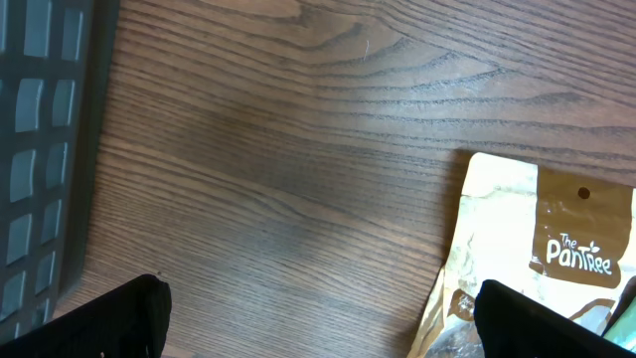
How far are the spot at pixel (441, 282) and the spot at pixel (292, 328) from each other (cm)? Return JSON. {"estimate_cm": 12.3}
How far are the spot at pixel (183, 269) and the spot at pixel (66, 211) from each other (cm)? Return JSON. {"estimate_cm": 9.1}
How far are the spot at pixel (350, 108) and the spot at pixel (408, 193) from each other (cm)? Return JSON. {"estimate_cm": 7.2}
